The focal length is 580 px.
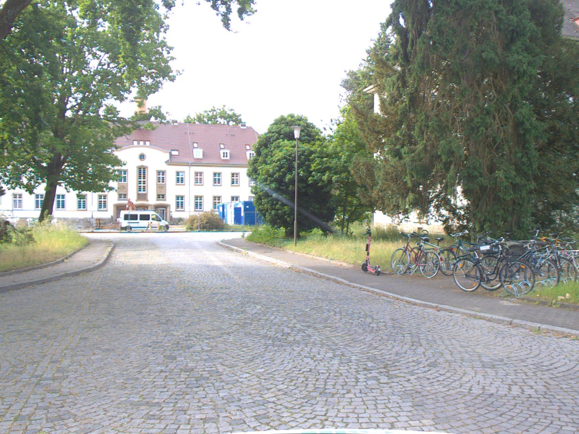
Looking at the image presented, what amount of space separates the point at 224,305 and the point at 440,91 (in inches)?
581

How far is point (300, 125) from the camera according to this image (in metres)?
32.0

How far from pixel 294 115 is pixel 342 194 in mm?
6138

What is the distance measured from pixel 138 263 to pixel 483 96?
14211 mm

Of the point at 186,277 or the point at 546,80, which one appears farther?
the point at 546,80

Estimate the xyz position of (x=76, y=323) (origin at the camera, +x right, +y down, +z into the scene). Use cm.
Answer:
(-310, 147, 868)

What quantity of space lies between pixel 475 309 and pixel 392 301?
5.98 feet

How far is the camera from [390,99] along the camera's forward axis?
77.2 feet

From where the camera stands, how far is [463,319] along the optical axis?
30.3ft

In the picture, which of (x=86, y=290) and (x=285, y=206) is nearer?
(x=86, y=290)

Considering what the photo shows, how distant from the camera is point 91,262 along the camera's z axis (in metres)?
20.7

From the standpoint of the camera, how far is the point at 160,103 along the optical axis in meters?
43.6

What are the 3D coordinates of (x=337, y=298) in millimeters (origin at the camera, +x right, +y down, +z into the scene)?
(940, 1528, 11487)

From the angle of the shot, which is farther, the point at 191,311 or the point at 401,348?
the point at 191,311

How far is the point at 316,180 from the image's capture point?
29.7 m

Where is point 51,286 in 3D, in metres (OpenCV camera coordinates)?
(-5.70, 1.58, 14.28)

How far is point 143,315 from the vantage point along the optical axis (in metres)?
9.37

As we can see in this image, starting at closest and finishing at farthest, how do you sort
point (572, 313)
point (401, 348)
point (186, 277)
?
point (401, 348)
point (572, 313)
point (186, 277)

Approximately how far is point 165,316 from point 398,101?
16.6 meters

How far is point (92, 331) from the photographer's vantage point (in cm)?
816

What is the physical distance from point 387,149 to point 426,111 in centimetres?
200

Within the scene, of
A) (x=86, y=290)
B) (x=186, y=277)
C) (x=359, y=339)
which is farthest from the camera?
(x=186, y=277)

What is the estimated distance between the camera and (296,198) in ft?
88.7
